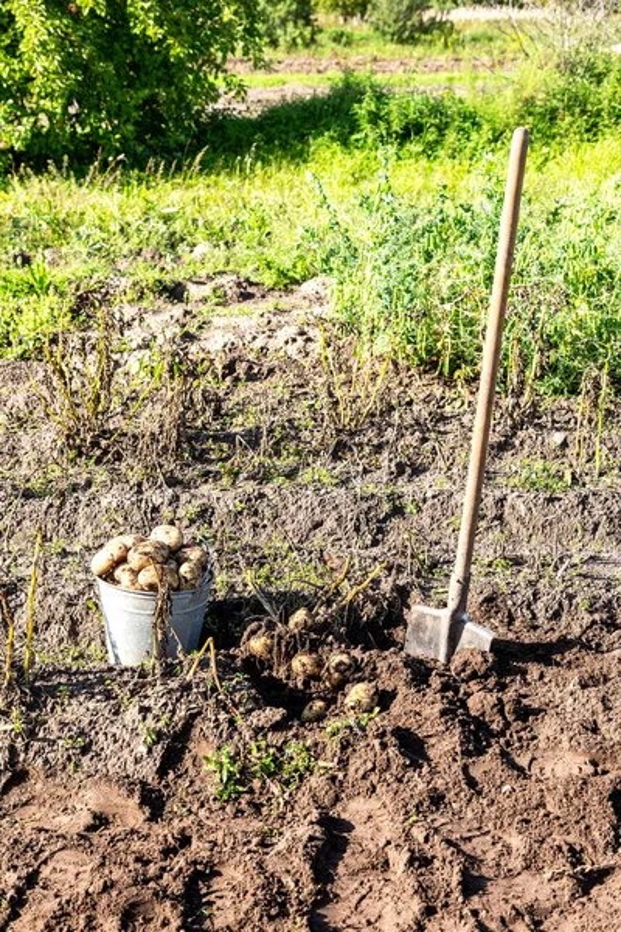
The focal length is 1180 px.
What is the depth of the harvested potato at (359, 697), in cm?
362.9
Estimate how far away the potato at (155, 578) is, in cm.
361.7
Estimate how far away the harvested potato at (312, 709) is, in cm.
361.7
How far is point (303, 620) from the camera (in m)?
3.912
